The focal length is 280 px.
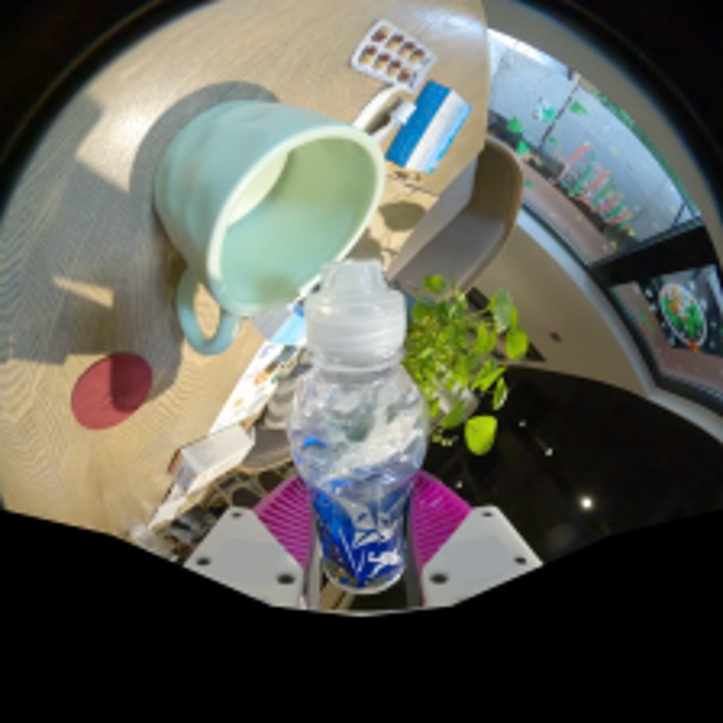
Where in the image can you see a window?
(582, 130)

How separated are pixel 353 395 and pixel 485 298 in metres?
3.789

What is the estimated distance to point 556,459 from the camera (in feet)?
8.821

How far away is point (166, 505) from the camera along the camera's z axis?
443mm

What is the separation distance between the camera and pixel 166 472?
35.1cm

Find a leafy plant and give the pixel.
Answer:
[469, 340]

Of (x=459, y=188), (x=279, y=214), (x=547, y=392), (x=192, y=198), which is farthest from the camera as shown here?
(x=547, y=392)

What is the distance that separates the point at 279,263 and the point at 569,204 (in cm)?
149.8

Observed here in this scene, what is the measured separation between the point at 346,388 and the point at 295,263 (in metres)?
0.098

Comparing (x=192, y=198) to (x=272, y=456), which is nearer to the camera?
(x=192, y=198)

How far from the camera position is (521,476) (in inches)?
123.92

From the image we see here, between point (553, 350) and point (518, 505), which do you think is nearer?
point (553, 350)

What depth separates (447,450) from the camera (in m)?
5.426

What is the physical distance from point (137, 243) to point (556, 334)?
2878mm

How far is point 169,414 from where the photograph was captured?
267 mm

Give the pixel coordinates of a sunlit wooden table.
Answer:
(98,227)

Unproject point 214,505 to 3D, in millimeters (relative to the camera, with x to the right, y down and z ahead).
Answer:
(-1718, 1676, 2601)

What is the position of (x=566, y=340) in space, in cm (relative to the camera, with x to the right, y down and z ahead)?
(188.0, -18.1, 210.4)

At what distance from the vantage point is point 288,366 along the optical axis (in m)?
0.500

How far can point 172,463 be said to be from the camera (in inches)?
13.79
